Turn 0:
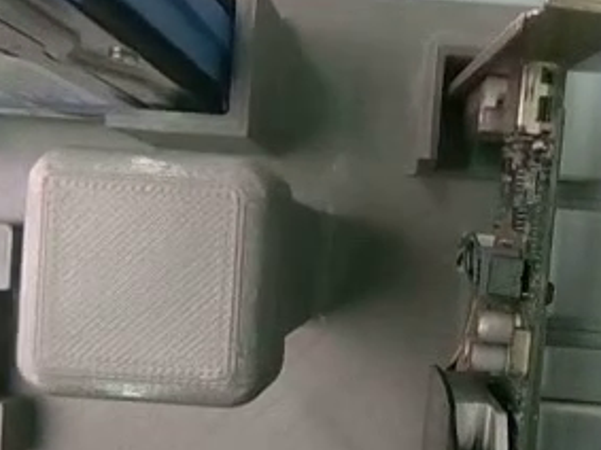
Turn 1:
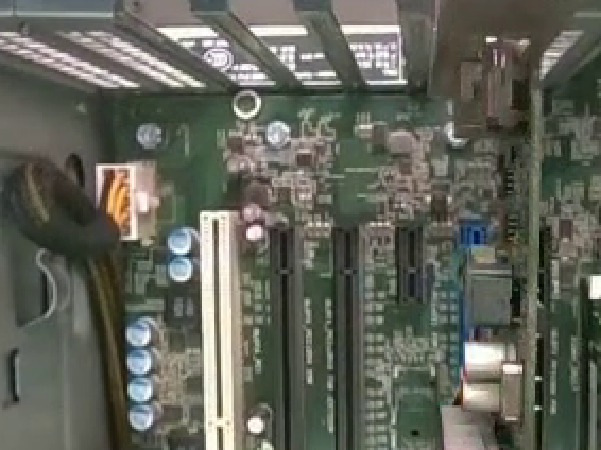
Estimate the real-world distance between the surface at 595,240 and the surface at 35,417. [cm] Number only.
17.8
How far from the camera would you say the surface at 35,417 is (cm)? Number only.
24.3
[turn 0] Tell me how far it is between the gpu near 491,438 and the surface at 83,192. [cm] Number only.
9.3
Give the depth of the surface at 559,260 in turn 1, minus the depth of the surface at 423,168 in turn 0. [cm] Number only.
5.9
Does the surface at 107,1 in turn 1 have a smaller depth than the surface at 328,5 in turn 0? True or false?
true
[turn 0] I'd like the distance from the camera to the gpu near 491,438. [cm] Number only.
15.4
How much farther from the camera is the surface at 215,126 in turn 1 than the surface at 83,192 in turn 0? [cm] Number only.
18.5
